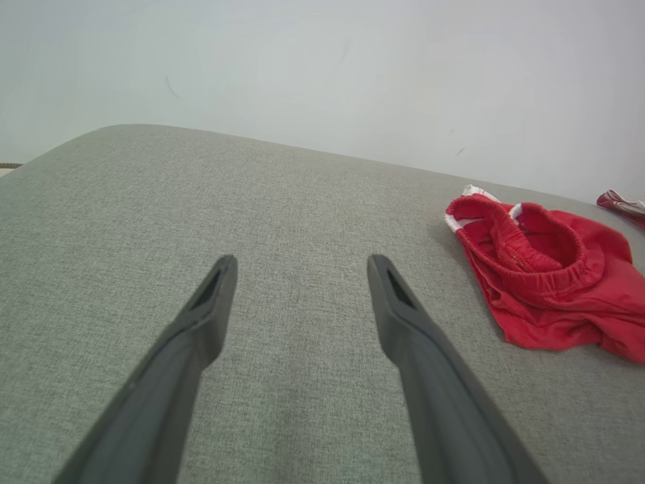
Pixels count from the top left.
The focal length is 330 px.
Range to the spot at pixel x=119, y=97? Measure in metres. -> about 0.547 m
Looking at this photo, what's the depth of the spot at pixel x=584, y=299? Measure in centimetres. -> about 23.4 cm
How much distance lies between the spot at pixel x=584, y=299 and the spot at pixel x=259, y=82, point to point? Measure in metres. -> about 0.529 m
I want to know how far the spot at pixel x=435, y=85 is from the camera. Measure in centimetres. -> about 56.0 cm
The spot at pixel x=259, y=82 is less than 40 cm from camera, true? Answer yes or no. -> no
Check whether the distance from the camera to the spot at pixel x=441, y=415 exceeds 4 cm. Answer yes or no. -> yes
